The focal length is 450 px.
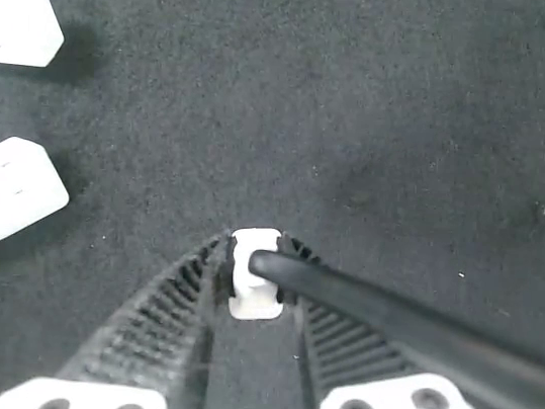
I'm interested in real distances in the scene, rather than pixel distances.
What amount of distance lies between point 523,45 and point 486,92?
28 mm

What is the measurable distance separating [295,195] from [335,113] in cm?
4.1

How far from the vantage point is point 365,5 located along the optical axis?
0.665ft

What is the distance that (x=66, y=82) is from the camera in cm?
20.2

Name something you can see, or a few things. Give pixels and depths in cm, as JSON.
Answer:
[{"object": "small white plug", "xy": [255, 301], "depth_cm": 12.1}]

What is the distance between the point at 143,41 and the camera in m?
0.20

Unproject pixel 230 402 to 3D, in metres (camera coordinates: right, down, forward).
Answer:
(-0.017, 0.082, 0.193)

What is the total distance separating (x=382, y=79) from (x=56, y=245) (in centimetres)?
15.8

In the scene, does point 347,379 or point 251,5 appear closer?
point 347,379

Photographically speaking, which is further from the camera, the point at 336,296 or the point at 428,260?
the point at 428,260

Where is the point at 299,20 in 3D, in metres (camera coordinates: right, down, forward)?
(0.012, -0.082, 0.203)

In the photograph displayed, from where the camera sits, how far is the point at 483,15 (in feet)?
0.66

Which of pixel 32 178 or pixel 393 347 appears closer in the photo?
pixel 393 347

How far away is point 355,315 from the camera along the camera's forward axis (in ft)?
0.29

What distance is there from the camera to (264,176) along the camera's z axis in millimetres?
199

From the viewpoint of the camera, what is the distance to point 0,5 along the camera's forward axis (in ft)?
0.59

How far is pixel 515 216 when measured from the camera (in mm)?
198

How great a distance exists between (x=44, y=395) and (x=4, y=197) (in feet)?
0.42
